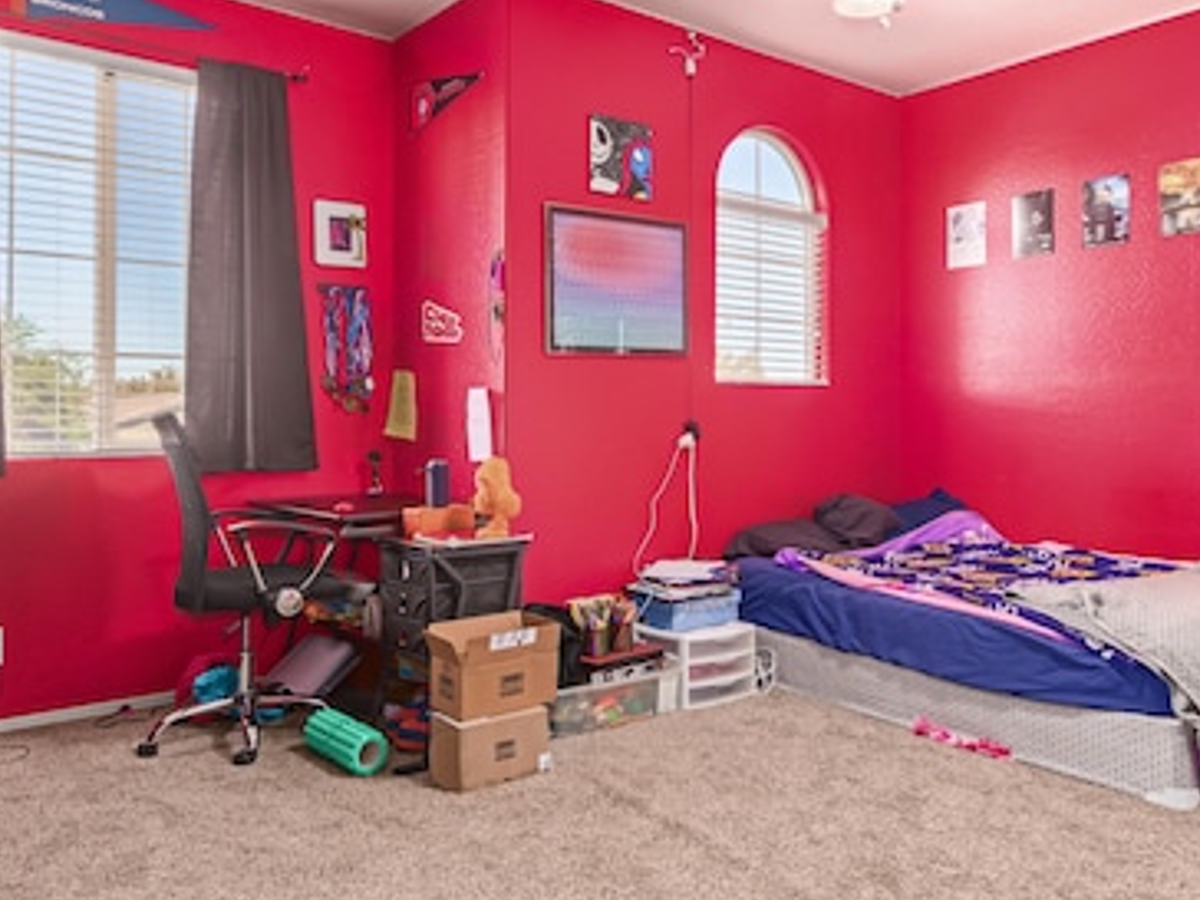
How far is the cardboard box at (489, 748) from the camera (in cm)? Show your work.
Edge pixels: (428, 754), (550, 744)
True size ≈ 35.7 cm
Size in pixels = √((550 - 428)² + (754 - 744)²) = 122 px
Focal length ≈ 1030 px
Depth = focal length × true size / size in pixels = 1030 × 35.7 / 122 = 301.4 cm
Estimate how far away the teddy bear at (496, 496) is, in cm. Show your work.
Edge pixels: (491, 456), (500, 537)
True size ≈ 27.8 cm
Size in pixels = √((500 - 491)² + (537 - 456)²) = 81 px
Depth = focal length × true size / size in pixels = 1030 × 27.8 / 81 = 353.5 cm
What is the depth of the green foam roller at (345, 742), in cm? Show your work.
Edge pixels: (303, 721), (388, 764)
True size ≈ 28.6 cm
Size in pixels = √((388 - 303)² + (764 - 721)²) = 95 px
Depth = focal length × true size / size in pixels = 1030 × 28.6 / 95 = 310.1 cm
